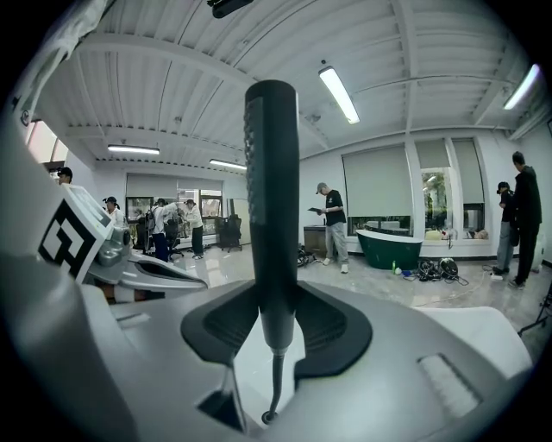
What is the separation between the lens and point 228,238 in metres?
3.965

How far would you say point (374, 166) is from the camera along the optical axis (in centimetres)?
244.3

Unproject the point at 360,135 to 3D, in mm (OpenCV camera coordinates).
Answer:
(1814, -1859, 2298)

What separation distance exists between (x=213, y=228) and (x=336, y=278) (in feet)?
14.564

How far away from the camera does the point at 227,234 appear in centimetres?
397.2

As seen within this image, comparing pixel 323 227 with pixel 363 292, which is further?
pixel 323 227

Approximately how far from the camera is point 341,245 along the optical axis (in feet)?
7.168

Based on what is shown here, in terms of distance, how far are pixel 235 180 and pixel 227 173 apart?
408 millimetres

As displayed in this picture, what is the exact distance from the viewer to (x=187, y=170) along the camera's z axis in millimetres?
3838

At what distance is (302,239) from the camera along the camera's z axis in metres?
3.696

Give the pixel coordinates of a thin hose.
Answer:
(274, 383)

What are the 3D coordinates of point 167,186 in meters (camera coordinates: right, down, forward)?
(-3.763, -1.138, 3.585)

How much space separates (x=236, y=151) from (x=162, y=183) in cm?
290.8

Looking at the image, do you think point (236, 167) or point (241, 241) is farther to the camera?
point (241, 241)

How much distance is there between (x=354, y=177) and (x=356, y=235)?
1.396 m

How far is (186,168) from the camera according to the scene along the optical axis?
3806mm

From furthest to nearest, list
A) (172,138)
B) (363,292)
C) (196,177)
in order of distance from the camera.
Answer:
1. (196,177)
2. (172,138)
3. (363,292)

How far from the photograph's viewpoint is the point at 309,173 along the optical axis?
11.429ft
